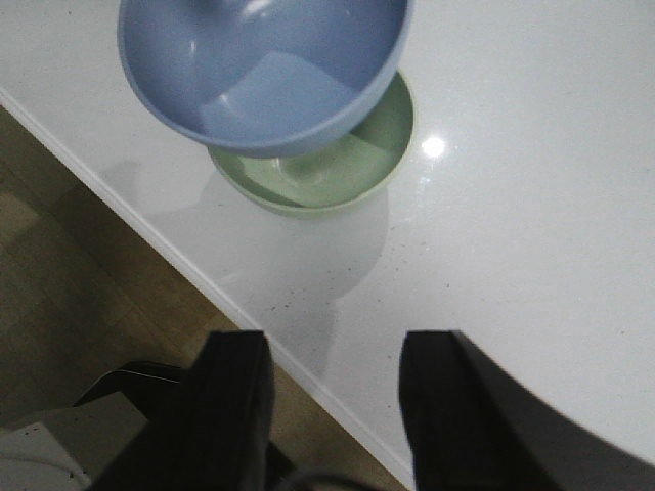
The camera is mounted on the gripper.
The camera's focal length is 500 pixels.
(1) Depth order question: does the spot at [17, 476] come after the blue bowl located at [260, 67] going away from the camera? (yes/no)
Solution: yes
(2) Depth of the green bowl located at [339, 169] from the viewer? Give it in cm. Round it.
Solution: 36 centimeters
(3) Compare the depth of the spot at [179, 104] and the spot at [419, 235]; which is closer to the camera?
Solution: the spot at [179, 104]
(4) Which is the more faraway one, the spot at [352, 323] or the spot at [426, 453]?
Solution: the spot at [352, 323]
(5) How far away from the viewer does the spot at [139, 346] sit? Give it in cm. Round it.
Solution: 120 centimeters
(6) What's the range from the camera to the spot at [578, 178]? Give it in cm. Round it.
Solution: 36 centimeters
